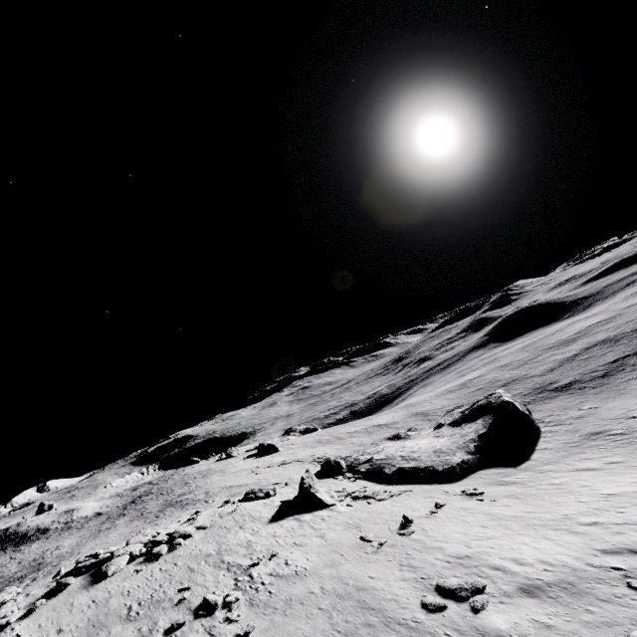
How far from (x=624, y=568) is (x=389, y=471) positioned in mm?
23399

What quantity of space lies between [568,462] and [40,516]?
10376cm

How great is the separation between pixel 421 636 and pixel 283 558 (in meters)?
9.80

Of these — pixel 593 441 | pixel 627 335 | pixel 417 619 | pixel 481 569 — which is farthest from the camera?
pixel 627 335

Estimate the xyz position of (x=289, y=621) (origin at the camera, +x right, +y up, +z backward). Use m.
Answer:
(-1.31, -13.47, -14.16)

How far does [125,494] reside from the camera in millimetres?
79312

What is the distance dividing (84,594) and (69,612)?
49.1 inches

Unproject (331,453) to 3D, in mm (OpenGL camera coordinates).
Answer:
(2411, -24202, -57156)

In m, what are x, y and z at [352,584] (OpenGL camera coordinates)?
(1.72, -13.34, -15.95)

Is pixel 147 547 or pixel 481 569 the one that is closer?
pixel 481 569

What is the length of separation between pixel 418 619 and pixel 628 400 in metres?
40.8

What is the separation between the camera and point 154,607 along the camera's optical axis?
16406 mm

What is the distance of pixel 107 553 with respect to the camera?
21.9 meters

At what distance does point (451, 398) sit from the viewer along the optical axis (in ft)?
247

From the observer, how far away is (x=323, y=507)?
88.0 ft

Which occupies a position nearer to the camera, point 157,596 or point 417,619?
point 417,619

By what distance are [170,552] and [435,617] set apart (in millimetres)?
17931

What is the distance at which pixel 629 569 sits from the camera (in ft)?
44.8

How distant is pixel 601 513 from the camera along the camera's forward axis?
724 inches

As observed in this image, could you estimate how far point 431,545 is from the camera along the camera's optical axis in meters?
18.3

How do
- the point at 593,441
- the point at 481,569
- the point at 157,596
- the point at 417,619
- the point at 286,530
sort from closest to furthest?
the point at 417,619 → the point at 481,569 → the point at 157,596 → the point at 286,530 → the point at 593,441

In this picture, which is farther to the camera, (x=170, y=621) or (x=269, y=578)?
(x=269, y=578)

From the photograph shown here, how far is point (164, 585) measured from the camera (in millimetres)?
18078
